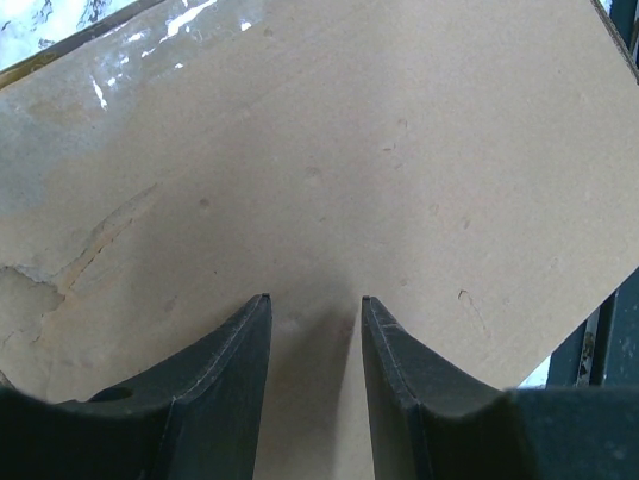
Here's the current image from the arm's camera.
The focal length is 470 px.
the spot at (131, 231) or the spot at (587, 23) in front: The spot at (131, 231).
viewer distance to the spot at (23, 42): 8 inches.
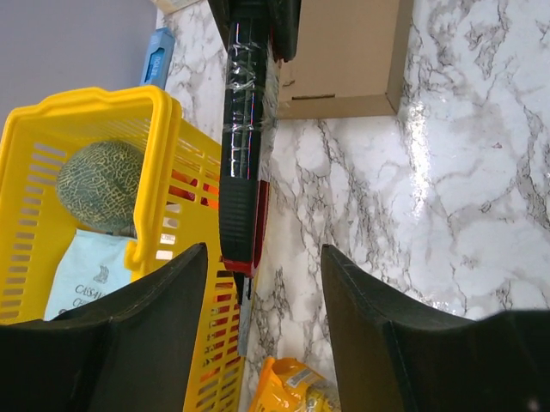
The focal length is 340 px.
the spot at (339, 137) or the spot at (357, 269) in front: The spot at (357, 269).
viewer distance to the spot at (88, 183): 16 inches.
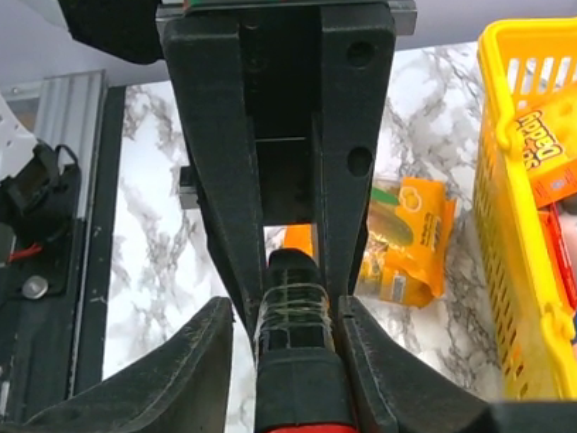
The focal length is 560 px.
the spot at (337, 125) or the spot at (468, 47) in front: The spot at (337, 125).
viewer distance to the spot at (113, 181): 30 inches.
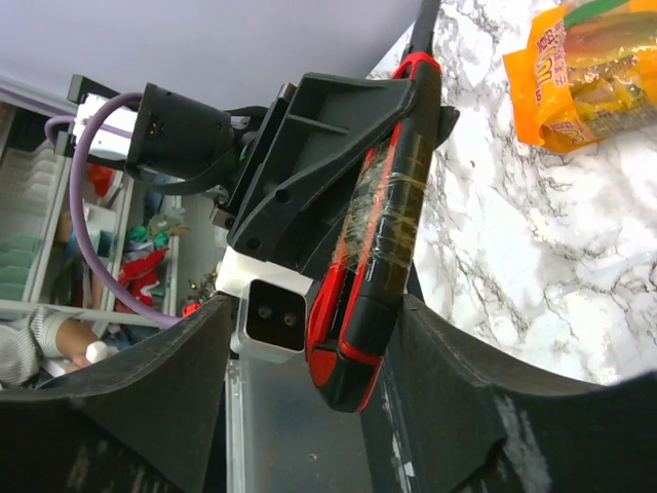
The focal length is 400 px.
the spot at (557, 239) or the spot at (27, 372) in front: The spot at (557, 239).
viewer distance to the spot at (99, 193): 89 inches.
